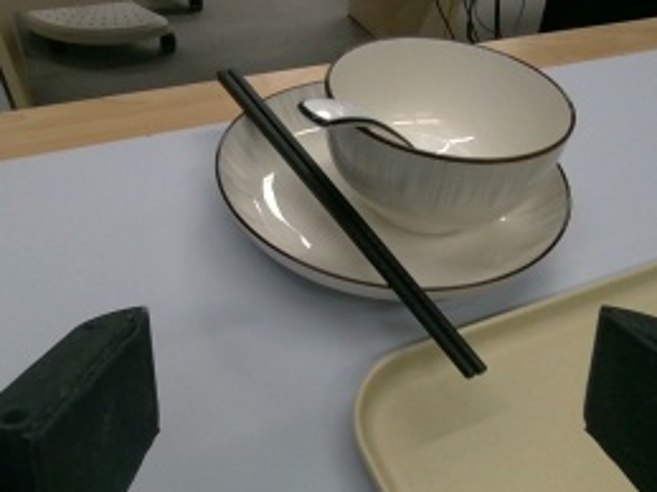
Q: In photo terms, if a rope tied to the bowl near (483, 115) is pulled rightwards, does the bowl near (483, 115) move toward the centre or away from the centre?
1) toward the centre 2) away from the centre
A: 2
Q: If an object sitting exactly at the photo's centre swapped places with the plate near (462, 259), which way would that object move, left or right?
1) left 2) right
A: 2
